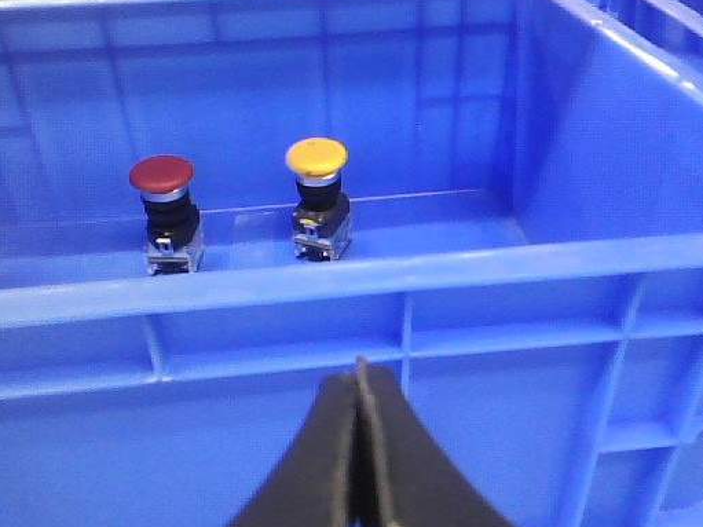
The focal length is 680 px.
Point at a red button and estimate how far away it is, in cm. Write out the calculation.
Location: (158, 175)
Opposite edges: (130, 174), (191, 174)
Apparent size = 191 - 130 = 61 px
Physical size: about 3.7 cm
Depth = focal length * physical size / apparent size = 680 * 3.7 / 61 = 41.2 cm
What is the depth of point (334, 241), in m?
0.45
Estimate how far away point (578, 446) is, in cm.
22.6
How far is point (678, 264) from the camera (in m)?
0.18
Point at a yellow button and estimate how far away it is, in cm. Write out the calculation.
Location: (314, 156)
Opposite edges: (286, 157), (347, 157)
Apparent size = 347 - 286 = 61 px
Physical size: about 3.8 cm
Depth = focal length * physical size / apparent size = 680 * 3.8 / 61 = 42.4 cm
